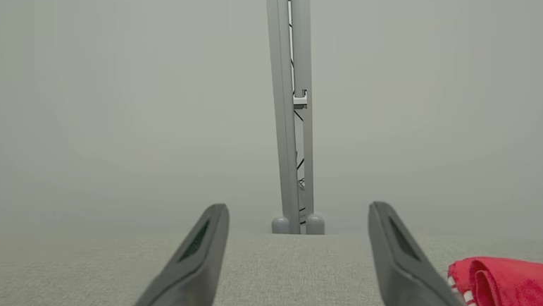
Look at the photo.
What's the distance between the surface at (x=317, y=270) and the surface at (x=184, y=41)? 48.7 cm.
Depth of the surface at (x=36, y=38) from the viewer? 69.1 cm.
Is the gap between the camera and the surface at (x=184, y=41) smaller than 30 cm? No.
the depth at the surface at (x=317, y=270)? 35.3 cm.
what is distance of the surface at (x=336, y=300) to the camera 30.6 cm.
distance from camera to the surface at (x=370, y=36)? 60.7 cm.
